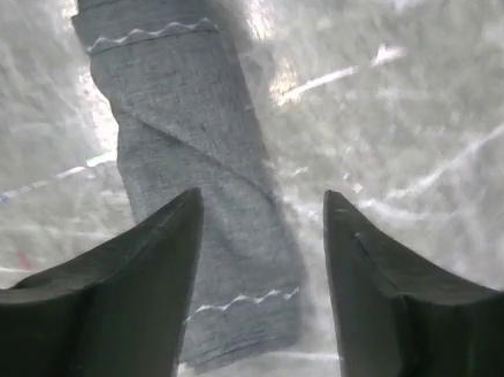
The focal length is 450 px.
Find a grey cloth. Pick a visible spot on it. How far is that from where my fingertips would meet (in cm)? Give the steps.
Where the fingertips would meet: pixel (260, 201), depth ≈ 14.9 cm
Grey cloth: pixel (172, 84), depth ≈ 27.9 cm
Ahead = object depth − fingertip depth = 27.9 − 14.9 = 13.0 cm
Right of the fingertips ≈ -5.9 cm
Down from the fingertips ≈ -5.6 cm
Total distance = √(ahead² + right² + down²) = √(13.0² + (-5.9)² + (-5.6)²) = 15.3 cm
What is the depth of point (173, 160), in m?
0.286
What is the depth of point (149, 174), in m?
0.285
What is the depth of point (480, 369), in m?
0.042
